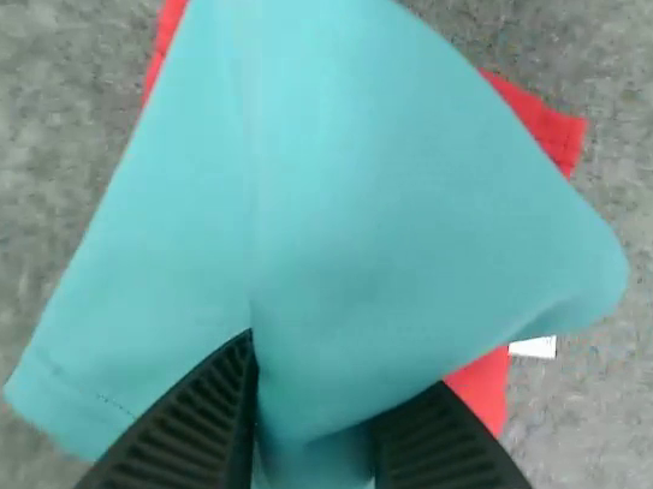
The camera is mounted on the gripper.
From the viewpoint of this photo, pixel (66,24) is 7 inches away.
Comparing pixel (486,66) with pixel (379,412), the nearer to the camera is pixel (379,412).
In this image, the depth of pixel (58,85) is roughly 7 inches.
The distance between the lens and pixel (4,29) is 7 inches.
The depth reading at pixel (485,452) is 3 inches.
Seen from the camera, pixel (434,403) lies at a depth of 4 inches.
